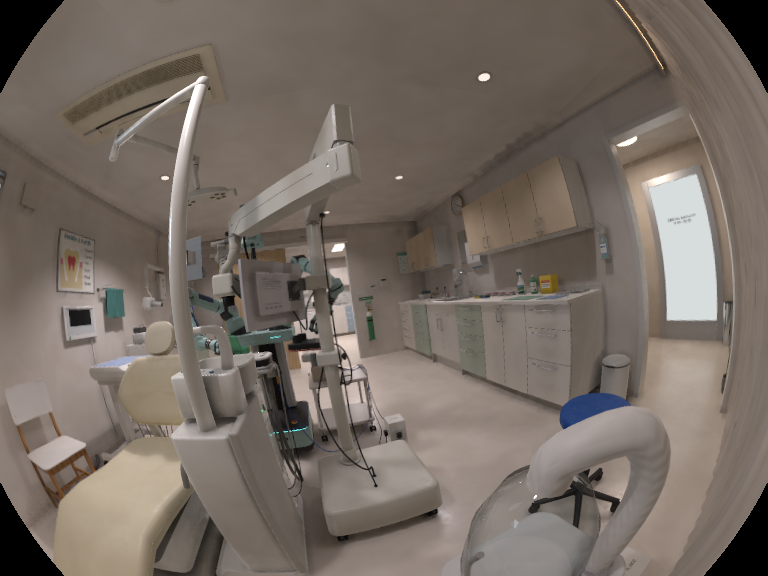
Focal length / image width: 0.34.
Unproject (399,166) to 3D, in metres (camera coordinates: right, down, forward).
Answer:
(0.166, -1.297, 2.560)

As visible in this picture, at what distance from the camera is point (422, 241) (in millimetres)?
4133

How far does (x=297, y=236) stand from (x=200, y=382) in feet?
13.183

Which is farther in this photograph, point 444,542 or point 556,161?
point 556,161

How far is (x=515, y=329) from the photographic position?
6.544 feet

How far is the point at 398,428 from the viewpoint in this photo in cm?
157.0

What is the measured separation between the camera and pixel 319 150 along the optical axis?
2.855 feet

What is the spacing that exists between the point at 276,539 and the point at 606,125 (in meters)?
3.140

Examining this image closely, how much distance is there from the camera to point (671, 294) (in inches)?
72.36

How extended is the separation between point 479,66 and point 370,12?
773 mm

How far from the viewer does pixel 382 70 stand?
1.165 meters

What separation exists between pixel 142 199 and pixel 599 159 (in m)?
4.340

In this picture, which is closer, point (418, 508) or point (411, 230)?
point (418, 508)

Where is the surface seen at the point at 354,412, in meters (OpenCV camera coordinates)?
(-0.255, 1.077, 2.058)

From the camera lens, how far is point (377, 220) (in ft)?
15.119

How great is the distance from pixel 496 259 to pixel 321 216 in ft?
8.135

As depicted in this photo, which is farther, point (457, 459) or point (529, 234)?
point (529, 234)

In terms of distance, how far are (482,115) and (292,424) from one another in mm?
2803

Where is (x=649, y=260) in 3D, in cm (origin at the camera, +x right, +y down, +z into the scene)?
(355.8, -36.9, 215.2)

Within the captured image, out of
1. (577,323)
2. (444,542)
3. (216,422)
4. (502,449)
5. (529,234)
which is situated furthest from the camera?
(529,234)

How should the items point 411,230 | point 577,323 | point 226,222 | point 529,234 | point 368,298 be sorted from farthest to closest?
point 411,230
point 368,298
point 226,222
point 529,234
point 577,323

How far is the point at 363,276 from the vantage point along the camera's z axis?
460.8 centimetres

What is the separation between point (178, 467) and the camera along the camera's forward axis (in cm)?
72.0
